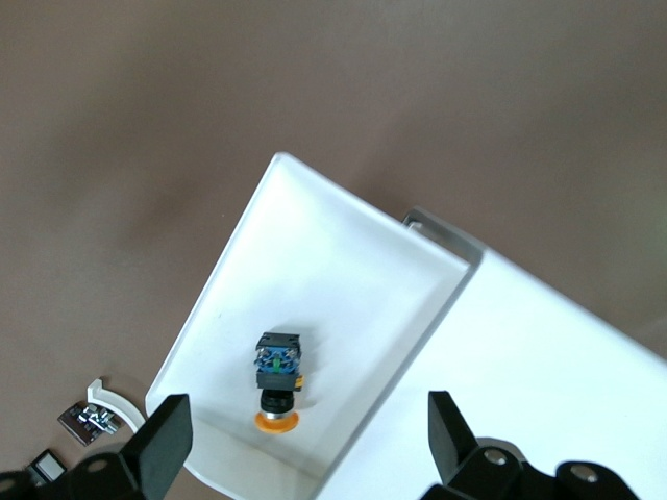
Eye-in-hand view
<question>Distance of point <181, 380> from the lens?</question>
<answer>14.7 in</answer>
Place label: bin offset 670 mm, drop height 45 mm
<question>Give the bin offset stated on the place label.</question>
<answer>670 mm</answer>
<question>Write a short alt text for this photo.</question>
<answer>A robot gripper's view of a small black component with an orange end lying in a white container on a brown surface.</answer>
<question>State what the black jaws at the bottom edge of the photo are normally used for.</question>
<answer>They are normally used for gripping and picking up objects.</answer>
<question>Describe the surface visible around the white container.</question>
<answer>It is a plain, smooth-looking brown surface with soft shadows and faint reflections.</answer>
